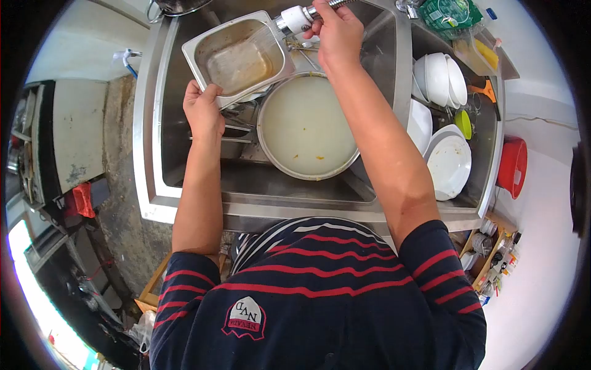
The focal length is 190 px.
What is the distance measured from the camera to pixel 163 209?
360 mm

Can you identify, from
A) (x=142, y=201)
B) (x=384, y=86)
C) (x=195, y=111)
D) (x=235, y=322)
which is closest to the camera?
(x=235, y=322)

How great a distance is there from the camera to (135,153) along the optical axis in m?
0.307

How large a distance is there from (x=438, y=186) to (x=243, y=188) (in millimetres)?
679

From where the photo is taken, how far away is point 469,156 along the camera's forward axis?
0.450 metres

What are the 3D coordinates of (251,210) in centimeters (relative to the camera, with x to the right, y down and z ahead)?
(-20.4, 9.5, 84.0)

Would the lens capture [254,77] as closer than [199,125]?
No

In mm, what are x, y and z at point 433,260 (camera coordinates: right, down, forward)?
(178, 93, 186)

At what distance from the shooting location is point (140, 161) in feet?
1.023

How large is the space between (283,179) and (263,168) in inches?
3.14

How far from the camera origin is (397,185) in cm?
24.6

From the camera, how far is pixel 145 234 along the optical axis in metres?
1.410

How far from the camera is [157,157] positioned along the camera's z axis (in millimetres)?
333

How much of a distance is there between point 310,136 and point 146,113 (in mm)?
396

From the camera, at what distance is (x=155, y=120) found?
0.305 meters

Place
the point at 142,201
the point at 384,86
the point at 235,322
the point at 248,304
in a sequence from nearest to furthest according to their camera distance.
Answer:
the point at 235,322
the point at 248,304
the point at 142,201
the point at 384,86

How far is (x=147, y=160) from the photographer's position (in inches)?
12.62

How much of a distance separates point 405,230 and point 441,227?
6.0cm

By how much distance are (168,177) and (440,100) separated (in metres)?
0.746

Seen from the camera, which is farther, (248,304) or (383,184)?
(383,184)

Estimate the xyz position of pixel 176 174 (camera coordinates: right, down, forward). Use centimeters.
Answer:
(-27.1, -3.4, 36.7)

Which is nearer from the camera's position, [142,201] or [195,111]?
[195,111]

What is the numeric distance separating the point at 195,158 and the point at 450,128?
695 mm
